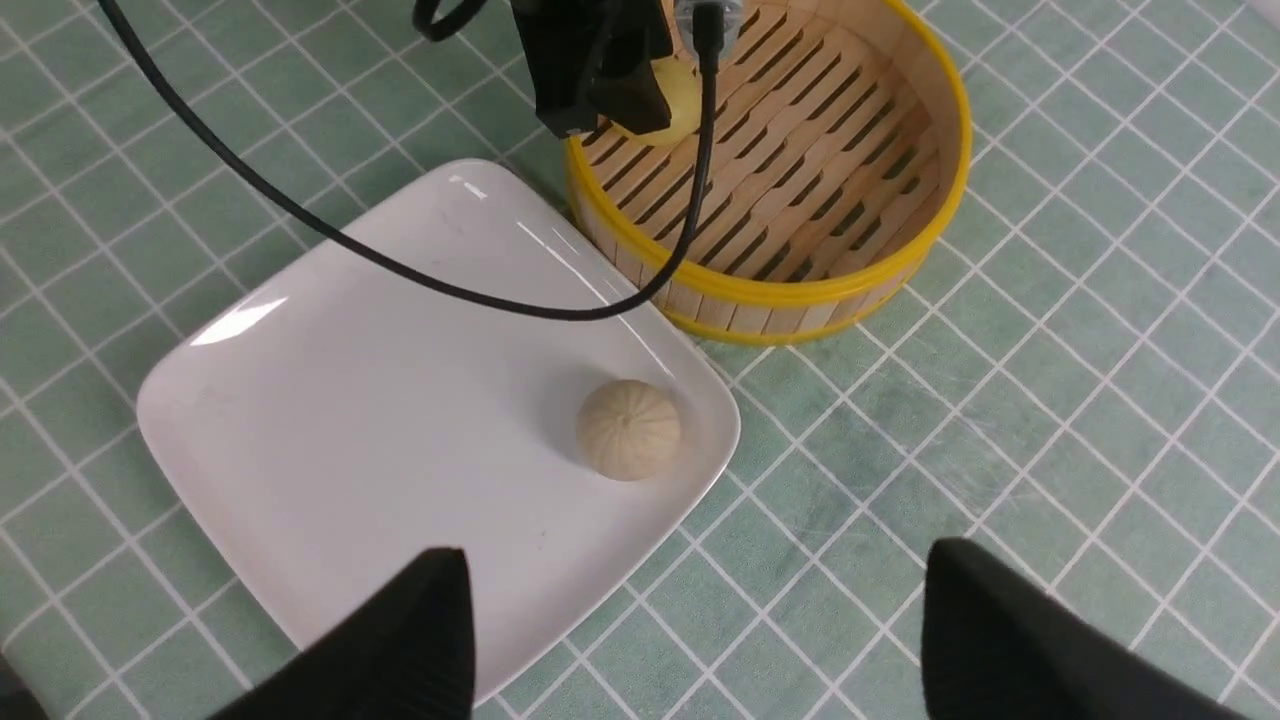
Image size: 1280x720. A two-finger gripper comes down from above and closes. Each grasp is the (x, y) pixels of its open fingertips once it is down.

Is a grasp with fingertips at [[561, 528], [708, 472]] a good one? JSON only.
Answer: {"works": false, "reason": "slips"}

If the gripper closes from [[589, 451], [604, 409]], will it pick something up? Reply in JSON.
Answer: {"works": false, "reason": "too_narrow"}

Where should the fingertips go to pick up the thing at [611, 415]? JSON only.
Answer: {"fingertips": [[556, 426], [695, 452]]}

